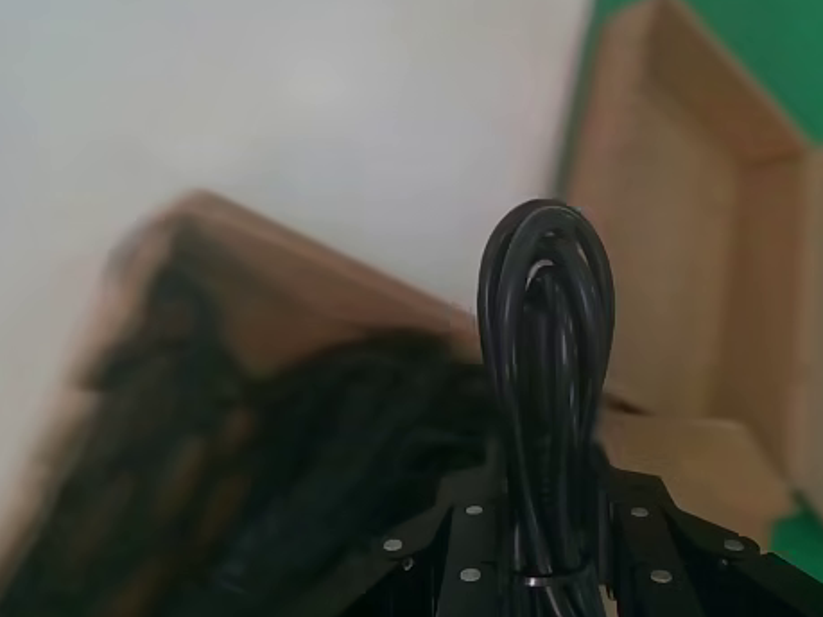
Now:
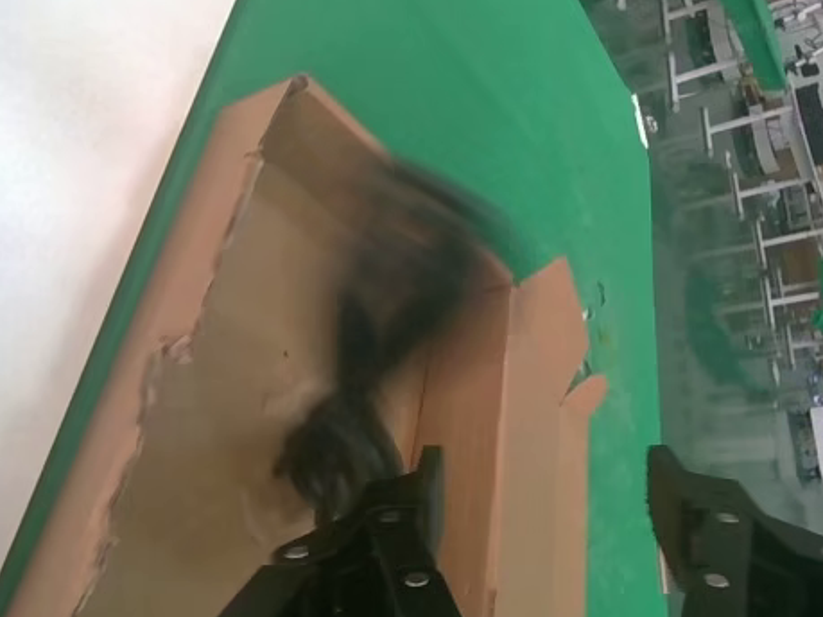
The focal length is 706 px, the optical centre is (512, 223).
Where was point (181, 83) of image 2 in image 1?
[582, 4]
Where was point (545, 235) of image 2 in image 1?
out of view
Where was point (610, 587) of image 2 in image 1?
out of view
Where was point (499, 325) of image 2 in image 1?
[802, 183]
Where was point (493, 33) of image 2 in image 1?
out of view
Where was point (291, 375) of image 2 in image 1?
[657, 204]
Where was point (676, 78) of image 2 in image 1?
out of view
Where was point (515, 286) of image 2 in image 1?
[815, 153]
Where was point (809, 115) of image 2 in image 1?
out of view
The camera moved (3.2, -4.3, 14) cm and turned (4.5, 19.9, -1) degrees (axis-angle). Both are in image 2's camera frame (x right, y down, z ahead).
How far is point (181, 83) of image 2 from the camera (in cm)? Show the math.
In image 1: (582, 4)
Lens distortion: small
Corrected for the turn = (582, 4) rotated by (-4.5, -19.9, 1) degrees = (337, 58)
Disparity in x = 337 - 181 = 156 px
Pixels from centre = 337 - 512 = -175 px
Depth = (focal length * move right - pixels from centre * move ahead) / disparity = (706 * 3.2 - (-175) * 14) / 156 = (2259.2 - (-2450)) / 156 = 4709.2 / 156 = 30.2 cm
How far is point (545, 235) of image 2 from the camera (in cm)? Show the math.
In image 1: out of view, so can't triangulate
Depth by eye ≈ 58.7 cm
